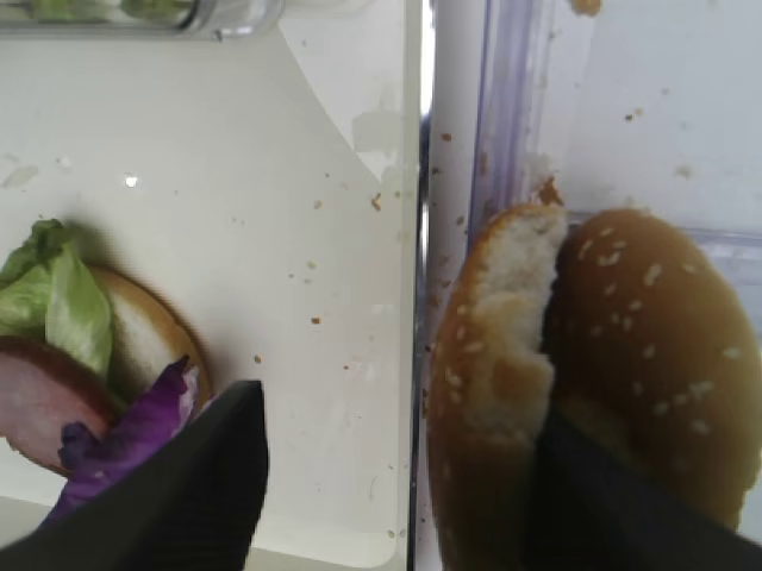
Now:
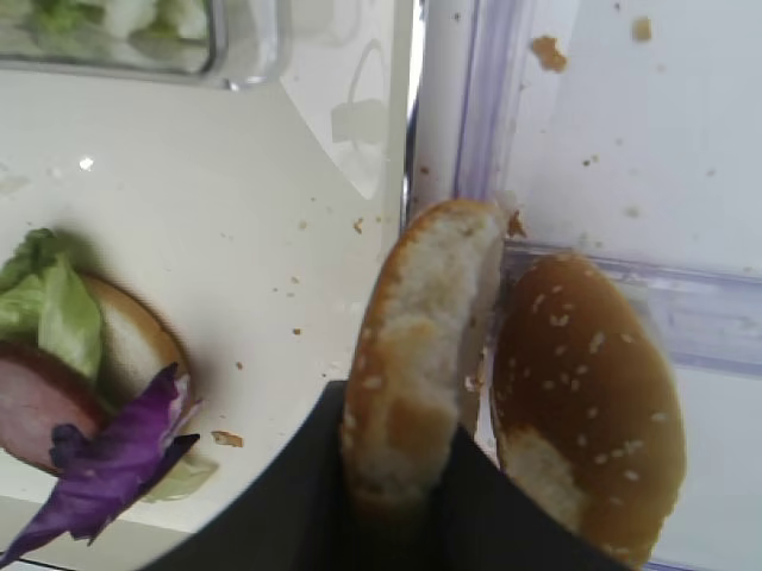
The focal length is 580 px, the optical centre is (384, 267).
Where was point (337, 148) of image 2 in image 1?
[350, 116]
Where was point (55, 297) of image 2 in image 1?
[61, 289]
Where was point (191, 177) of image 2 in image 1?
[198, 157]
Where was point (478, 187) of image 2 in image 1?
[505, 152]
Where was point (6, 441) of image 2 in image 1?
[19, 443]
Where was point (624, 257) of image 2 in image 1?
[675, 225]
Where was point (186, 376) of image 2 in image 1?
[195, 369]
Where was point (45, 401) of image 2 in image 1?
[54, 398]
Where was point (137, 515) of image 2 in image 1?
hidden
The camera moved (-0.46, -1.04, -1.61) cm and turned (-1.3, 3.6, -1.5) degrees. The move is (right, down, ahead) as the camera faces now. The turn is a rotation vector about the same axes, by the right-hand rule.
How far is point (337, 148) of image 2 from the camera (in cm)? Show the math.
Match in image 1: (350, 116)
Lens distortion: small
Corrected for the turn = (350, 116) rotated by (1.3, -3.6, 1.5) degrees = (317, 100)
Parallax in y = 100 - 148 = -48 px
Pixels from centre = 100 - 267 = -167 px
Depth = (focal length · move down - pixels from centre · move ahead) / parallax = (580 · (-1.04) - (-167) · (-1.61)) / (-48) = (-603.2 - 268.87) / (-48) = -872.07 / (-48) = 18.2 cm
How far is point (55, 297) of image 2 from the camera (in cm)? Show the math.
Match in image 1: (61, 289)
Lens distortion: small
Corrected for the turn = (61, 289) rotated by (1.3, -3.6, 1.5) degrees = (11, 267)
Parallax in x = 11 - 55 = -44 px
Pixels from centre = 11 - 384 = -373 px
Depth = (focal length · move right - pixels from centre · move ahead) / parallax = (580 · (-0.46) - (-373) · (-1.61)) / (-44) = (-266.8 - 600.53) / (-44) = -867.33 / (-44) = 19.7 cm
